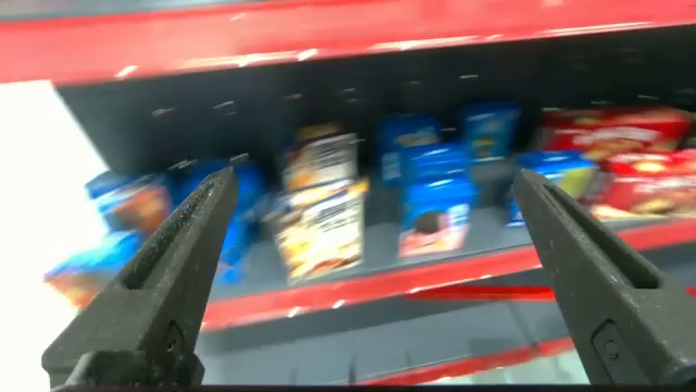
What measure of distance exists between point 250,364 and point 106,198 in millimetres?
487

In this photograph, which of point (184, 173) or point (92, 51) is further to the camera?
point (184, 173)

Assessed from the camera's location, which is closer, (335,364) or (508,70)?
(508,70)

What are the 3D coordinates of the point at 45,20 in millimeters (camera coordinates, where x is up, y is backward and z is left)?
(122, -240, 197)

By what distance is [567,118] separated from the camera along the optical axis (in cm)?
64.1

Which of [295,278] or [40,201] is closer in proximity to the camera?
[295,278]

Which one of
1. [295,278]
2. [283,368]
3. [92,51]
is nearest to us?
[92,51]

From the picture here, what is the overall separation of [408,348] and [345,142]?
0.554m

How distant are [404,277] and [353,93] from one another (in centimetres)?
32.8

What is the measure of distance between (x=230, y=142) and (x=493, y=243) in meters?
0.497

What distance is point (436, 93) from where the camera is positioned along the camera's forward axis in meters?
0.658

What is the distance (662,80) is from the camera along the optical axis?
727 mm

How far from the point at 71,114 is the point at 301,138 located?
391 millimetres

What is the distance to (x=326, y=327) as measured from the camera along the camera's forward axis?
88.4cm

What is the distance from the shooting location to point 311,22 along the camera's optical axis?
257 millimetres

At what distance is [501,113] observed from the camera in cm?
63.7

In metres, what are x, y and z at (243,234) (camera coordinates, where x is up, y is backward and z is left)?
(-0.049, -0.557, 0.153)

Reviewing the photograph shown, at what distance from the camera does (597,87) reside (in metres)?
0.712

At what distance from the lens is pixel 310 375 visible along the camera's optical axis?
81.7cm

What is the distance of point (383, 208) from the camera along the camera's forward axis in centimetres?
64.5

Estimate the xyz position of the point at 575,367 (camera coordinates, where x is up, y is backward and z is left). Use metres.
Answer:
(-0.417, -0.905, -0.596)

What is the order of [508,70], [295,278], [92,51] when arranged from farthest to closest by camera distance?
[508,70]
[295,278]
[92,51]

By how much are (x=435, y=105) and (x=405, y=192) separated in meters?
0.250
